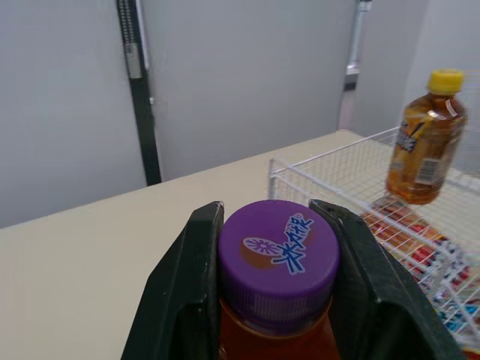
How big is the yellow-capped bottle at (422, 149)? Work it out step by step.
Real size: about 15.1 cm
Opposite edges: (404, 199), (453, 69)
Size in pixels = sqrt((453 - 404)^2 + (199 - 69)^2) = 139 px
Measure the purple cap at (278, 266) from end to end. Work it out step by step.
Real size: about 3.5 cm
Opposite edges: (278, 200), (278, 334)
Size in pixels = 334 - 200 = 134 px
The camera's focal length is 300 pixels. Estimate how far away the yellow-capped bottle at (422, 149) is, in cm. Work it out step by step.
Distance = focal length * real size / size in pixels = 300 * 15.1 / 139 = 32.6 cm
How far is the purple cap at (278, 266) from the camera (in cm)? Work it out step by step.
Distance = focal length * real size / size in pixels = 300 * 3.5 / 134 = 7.8 cm
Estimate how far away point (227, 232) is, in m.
0.077
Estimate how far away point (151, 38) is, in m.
0.694
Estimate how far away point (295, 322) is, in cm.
6.7
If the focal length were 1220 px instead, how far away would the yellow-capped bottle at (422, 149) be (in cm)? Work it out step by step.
Distance = focal length * real size / size in pixels = 1220 * 15.1 / 139 = 132.5 cm
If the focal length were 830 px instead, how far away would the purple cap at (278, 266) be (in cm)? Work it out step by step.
Distance = focal length * real size / size in pixels = 830 * 3.5 / 134 = 21.7 cm
